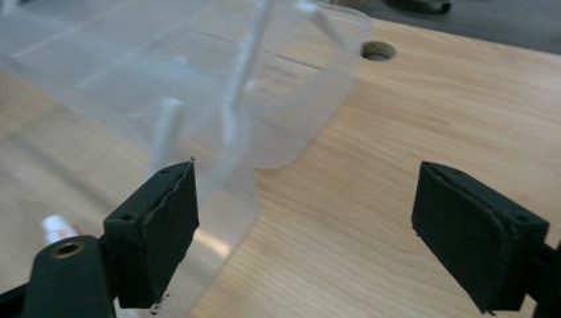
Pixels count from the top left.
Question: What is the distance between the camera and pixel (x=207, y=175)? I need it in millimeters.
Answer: approx. 150 mm

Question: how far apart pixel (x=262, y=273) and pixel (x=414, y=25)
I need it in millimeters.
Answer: approx. 433 mm

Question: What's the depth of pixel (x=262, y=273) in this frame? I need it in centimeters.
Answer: approx. 21.4 cm

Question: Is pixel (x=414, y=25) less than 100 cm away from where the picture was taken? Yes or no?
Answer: yes

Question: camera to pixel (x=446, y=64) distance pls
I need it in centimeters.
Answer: approx. 36.9 cm

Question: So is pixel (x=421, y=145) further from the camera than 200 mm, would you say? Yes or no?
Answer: yes

